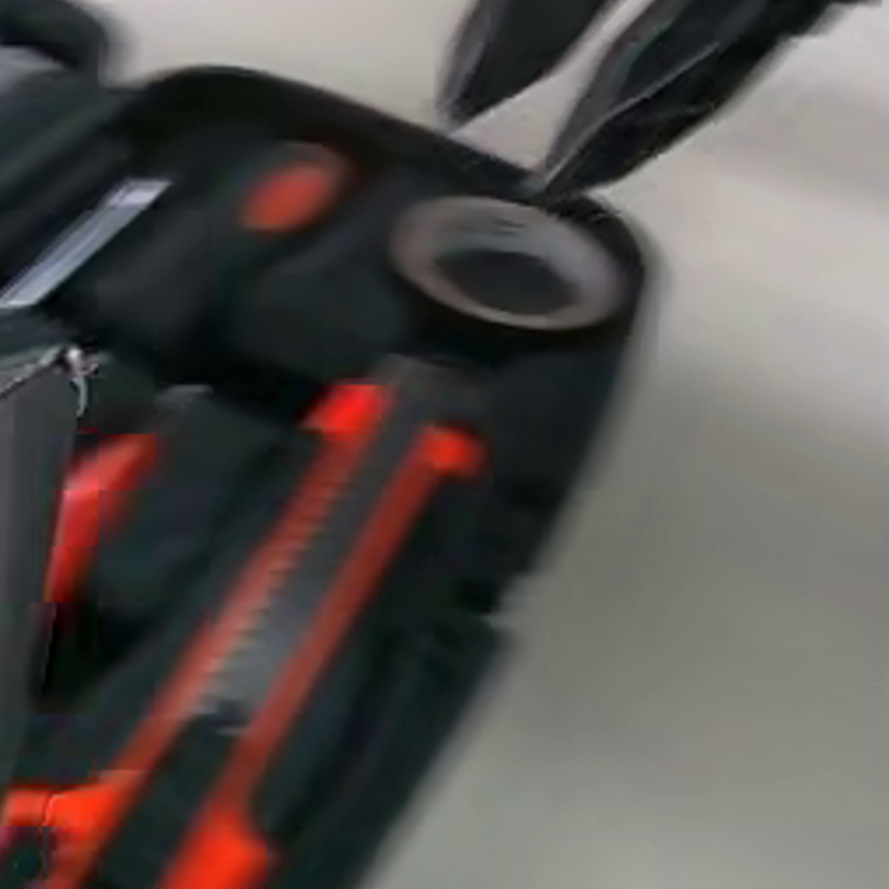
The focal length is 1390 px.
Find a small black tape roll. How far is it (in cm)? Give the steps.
Pixel: (512, 264)
Edges: (396, 234), (625, 299)
Size in pixels = √((625 - 396)² + (299 - 234)²) = 238 px
Actual size ≈ 5.0 cm
Depth = focal length · actual size / size in pixels = 1390 · 5.0 / 238 = 29.2 cm
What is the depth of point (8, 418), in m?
0.088
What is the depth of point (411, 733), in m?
0.207
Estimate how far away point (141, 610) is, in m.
0.209
